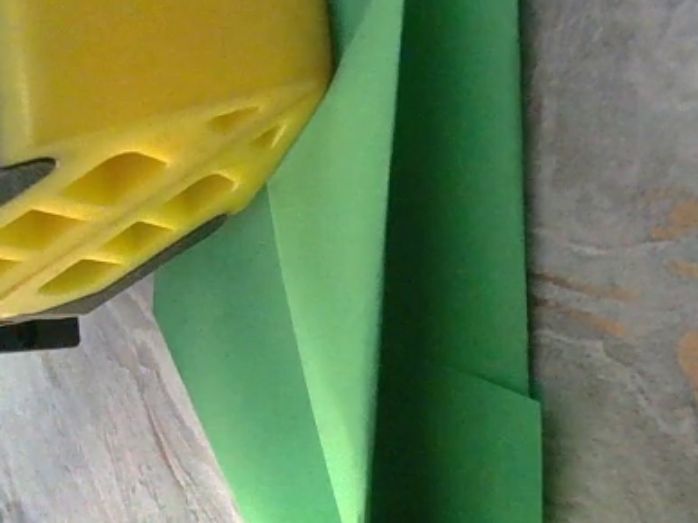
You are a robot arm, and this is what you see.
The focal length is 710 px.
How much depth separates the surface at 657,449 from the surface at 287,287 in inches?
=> 1.6 inches.
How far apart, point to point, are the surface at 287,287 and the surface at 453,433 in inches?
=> 1.4 inches.
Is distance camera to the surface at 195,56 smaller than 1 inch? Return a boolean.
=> False
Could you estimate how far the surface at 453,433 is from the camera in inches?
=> 3.3 inches.
